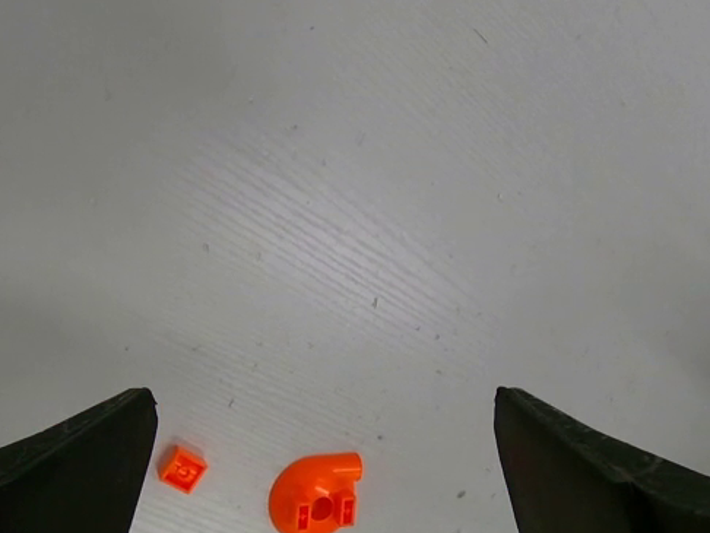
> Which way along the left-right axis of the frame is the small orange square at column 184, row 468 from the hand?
left
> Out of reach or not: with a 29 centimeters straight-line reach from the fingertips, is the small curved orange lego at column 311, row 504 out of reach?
no
